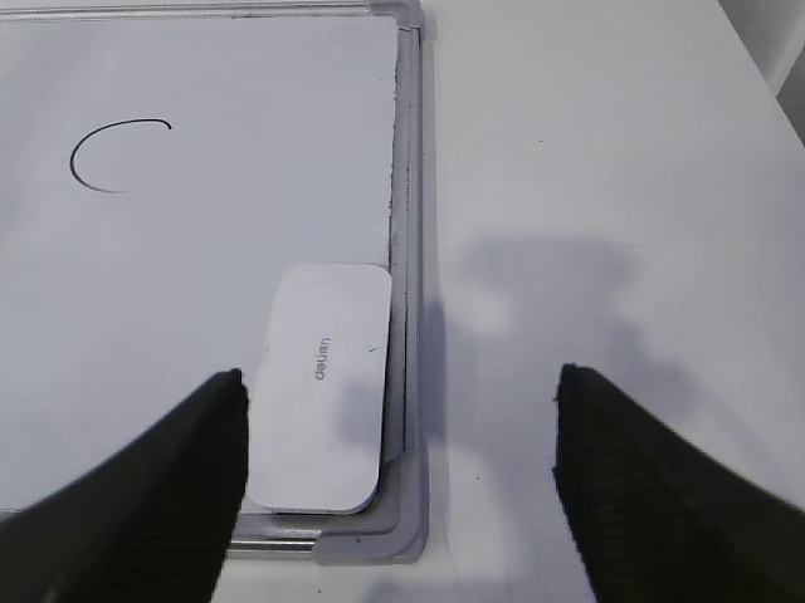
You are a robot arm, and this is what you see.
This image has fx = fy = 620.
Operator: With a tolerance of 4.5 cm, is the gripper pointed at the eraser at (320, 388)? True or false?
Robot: False.
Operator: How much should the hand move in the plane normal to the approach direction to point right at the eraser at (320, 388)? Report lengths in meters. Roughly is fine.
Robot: Left: 0.03 m / down: 0.09 m.
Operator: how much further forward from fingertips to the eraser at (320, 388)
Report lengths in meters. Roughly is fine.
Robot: 0.14 m.
